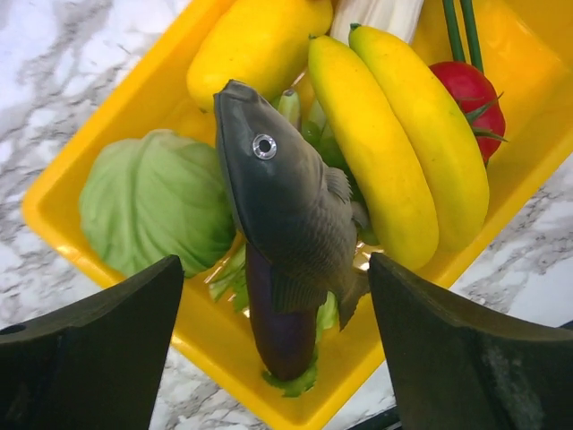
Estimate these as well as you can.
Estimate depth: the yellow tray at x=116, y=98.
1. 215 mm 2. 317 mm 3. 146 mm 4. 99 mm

1. 215 mm

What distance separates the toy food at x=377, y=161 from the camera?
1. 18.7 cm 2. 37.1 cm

1. 18.7 cm

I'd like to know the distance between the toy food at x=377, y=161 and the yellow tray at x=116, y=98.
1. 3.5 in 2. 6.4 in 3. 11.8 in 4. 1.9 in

2. 6.4 in

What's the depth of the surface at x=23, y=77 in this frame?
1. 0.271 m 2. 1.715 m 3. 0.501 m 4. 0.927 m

1. 0.271 m

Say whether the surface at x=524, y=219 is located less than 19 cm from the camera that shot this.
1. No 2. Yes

1. No

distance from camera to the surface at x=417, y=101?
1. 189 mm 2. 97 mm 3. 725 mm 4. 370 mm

1. 189 mm

